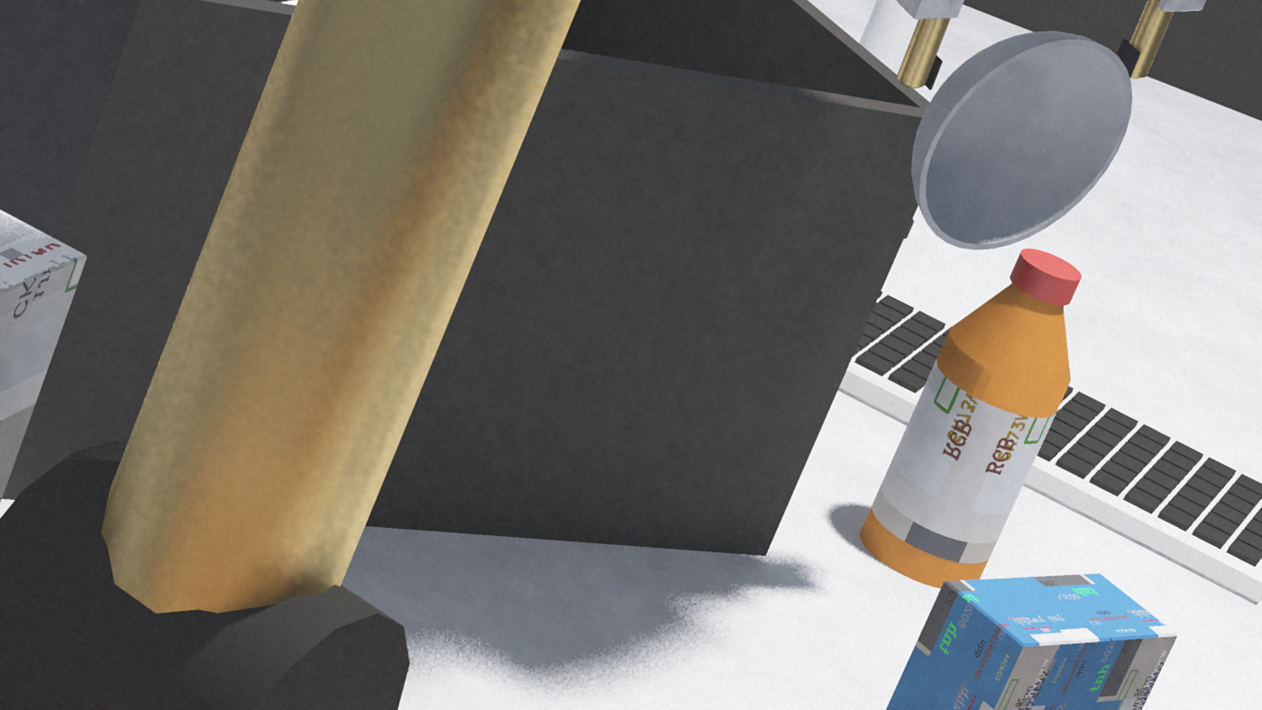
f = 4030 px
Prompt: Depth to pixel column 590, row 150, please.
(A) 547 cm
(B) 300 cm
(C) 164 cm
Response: (C)

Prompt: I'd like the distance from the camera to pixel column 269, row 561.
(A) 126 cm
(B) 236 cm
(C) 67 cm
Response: (A)

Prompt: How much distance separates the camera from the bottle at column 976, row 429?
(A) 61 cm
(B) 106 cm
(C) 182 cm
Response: (C)

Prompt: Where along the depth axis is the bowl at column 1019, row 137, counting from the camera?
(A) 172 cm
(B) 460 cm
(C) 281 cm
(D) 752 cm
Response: (A)

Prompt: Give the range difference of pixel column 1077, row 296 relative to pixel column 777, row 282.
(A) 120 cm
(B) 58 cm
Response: (B)

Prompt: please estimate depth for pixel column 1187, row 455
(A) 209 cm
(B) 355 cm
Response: (A)

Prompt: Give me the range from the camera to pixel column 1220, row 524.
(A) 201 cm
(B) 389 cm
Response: (A)

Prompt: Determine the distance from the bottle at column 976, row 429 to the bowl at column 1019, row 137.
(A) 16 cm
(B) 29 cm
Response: (A)

